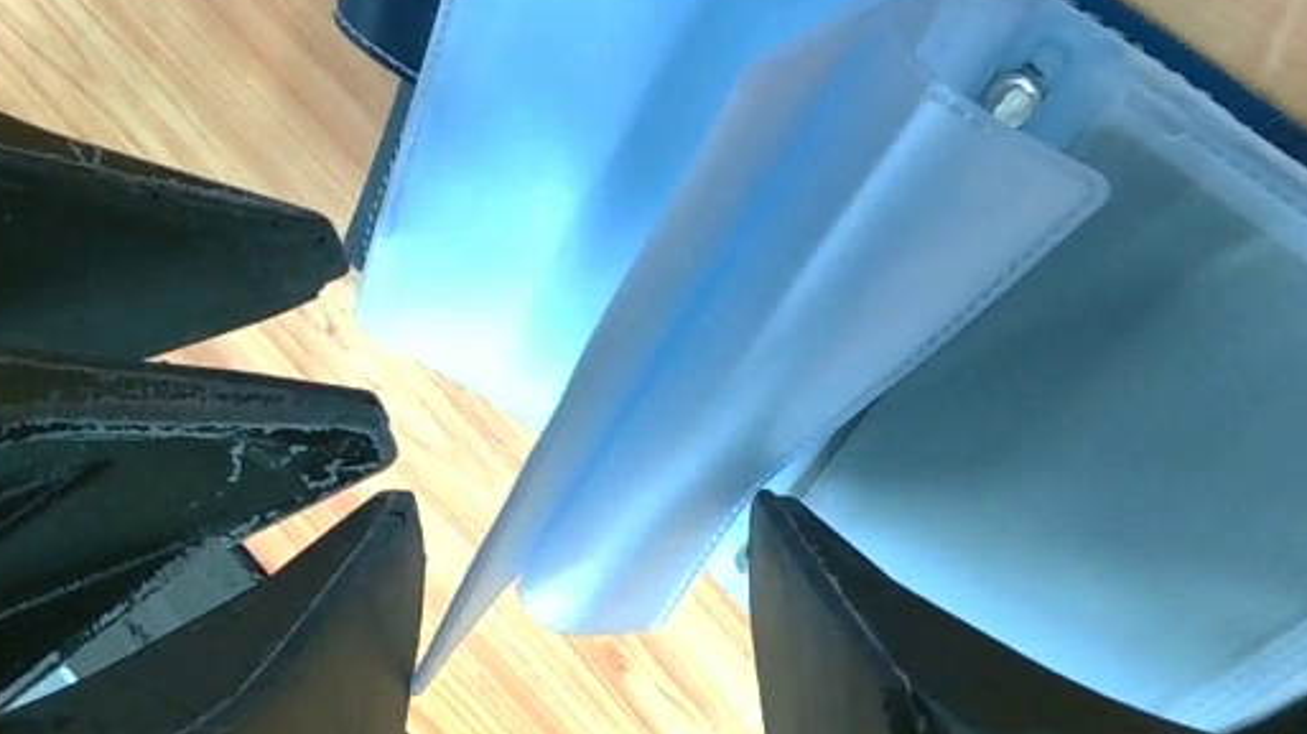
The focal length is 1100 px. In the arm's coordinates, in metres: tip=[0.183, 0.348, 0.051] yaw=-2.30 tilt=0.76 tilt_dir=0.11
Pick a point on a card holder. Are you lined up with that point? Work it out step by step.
Card holder: at (1226, 421)
Where the gripper would land, going straight down: (539, 516)
Gap right in the image ≈ 0.076 m
Gap up in the image ≈ 0.021 m
Image right, in the arm's axes = (cos(yaw), sin(yaw)) = (cos(-2.30), sin(-2.30)) = (-0.666, -0.746)
Image up, in the arm's axes = (-sin(yaw), cos(yaw)) = (0.746, -0.666)
Move = gap right × image right + gap up × image up = 0.076 × (-0.666, -0.746) + 0.021 × (0.746, -0.666) = (-0.035, -0.071) m
New position = tip + move = (0.183, 0.348) + (-0.035, -0.071) = (0.148, 0.277) m
Distance to move = √((-0.035)² + (-0.071)²) = 0.079 m
Lined up (within 0.02 m)? 0.079 ≥ 0.02, so no
